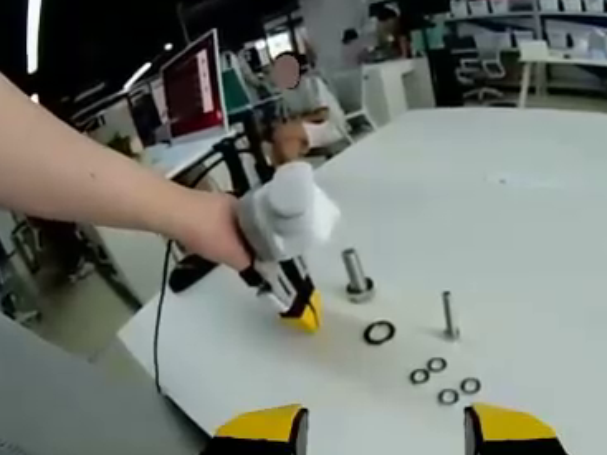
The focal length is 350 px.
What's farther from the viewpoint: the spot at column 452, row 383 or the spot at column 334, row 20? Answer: spot at column 334, row 20
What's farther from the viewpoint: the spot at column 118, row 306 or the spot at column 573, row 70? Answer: spot at column 573, row 70
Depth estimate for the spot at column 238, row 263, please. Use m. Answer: 0.320
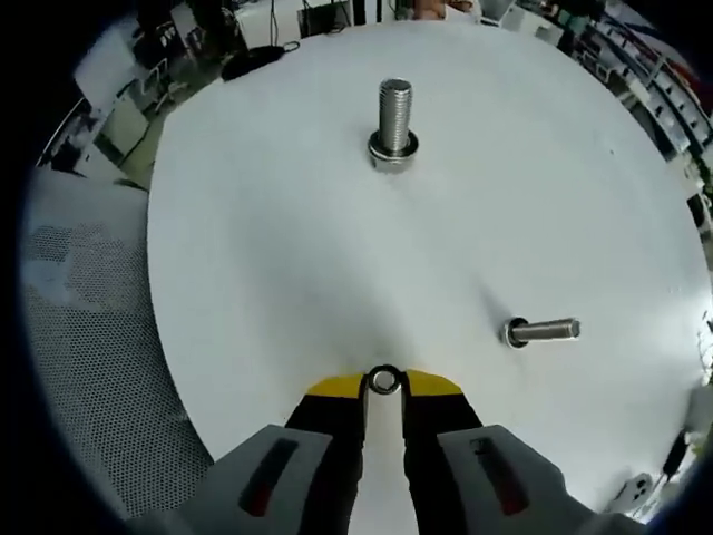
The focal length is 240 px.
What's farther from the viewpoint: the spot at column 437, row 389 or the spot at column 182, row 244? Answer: spot at column 182, row 244
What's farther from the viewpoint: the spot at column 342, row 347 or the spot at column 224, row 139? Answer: spot at column 224, row 139
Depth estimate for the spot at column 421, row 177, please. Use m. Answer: 0.160
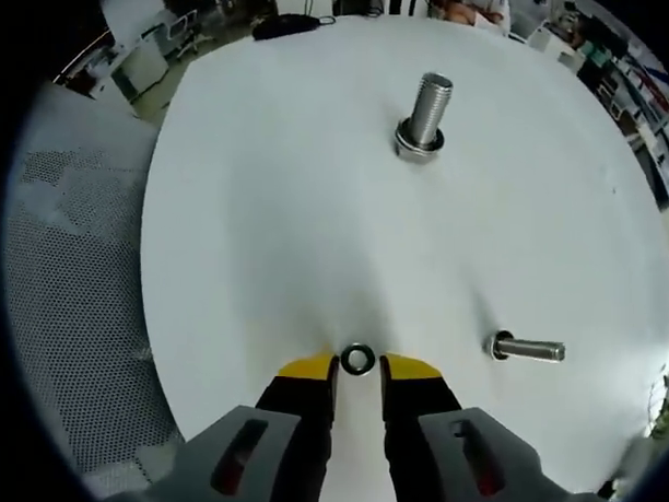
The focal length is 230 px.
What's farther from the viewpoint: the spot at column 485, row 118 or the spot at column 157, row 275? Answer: spot at column 485, row 118
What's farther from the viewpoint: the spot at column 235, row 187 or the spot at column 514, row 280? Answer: spot at column 235, row 187
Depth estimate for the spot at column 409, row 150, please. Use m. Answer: 0.142
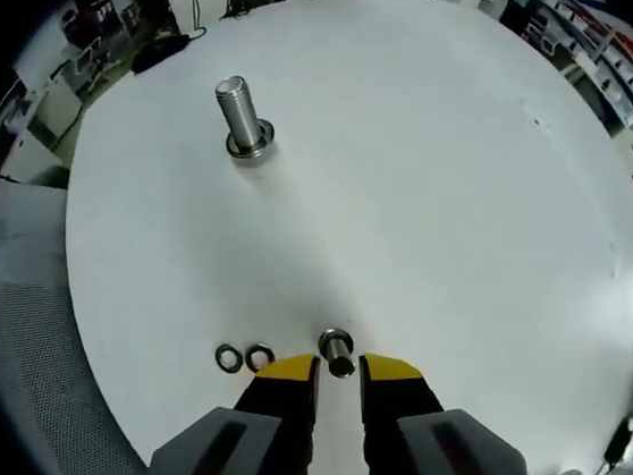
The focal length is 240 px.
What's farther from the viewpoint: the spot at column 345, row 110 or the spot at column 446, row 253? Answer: spot at column 345, row 110
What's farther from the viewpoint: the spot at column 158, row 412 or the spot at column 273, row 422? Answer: spot at column 158, row 412
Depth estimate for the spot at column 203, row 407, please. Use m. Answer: 0.117
